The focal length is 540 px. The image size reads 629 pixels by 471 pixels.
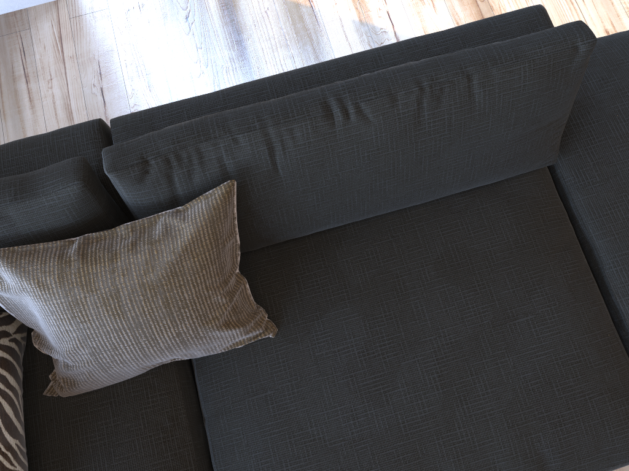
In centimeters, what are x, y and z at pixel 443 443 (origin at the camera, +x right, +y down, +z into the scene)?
(27, 41, 113)

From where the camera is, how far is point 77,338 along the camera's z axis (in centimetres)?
103

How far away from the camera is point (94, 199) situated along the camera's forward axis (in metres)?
1.01

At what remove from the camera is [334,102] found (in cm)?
101

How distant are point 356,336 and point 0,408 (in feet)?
2.38

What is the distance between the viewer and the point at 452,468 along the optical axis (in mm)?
1119

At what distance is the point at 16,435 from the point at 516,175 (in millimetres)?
1206

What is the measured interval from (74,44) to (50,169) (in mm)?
1090

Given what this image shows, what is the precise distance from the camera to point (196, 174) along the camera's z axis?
3.35 ft

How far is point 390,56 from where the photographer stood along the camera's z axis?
1.15m

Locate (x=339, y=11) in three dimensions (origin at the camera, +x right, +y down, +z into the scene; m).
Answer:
(0.09, -0.80, 1.87)

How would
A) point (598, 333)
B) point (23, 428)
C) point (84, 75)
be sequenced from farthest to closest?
point (84, 75), point (598, 333), point (23, 428)

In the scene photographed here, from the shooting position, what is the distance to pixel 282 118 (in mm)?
1005

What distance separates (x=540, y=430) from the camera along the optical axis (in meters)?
1.13

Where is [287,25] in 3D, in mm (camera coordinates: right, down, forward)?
(-93, -747, 1859)

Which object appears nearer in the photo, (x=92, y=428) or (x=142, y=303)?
(x=142, y=303)

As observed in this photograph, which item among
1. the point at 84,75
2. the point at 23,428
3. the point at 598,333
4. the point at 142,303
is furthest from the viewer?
the point at 84,75

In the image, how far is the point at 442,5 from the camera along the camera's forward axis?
1.86 metres

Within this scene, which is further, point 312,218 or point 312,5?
point 312,5

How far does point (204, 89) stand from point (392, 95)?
3.17ft

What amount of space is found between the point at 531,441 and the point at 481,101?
0.70 m

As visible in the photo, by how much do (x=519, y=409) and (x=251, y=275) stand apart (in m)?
0.65
